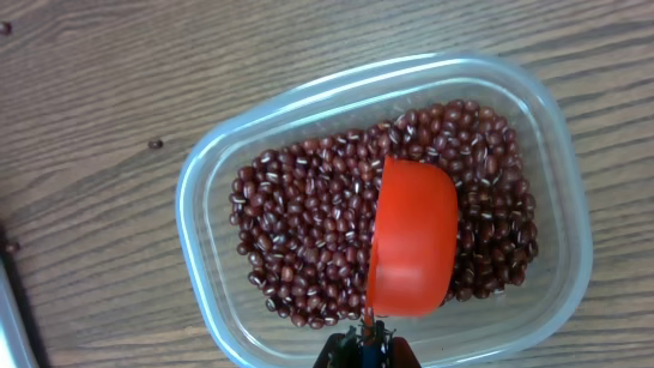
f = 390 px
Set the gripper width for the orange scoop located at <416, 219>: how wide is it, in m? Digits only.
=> 0.03
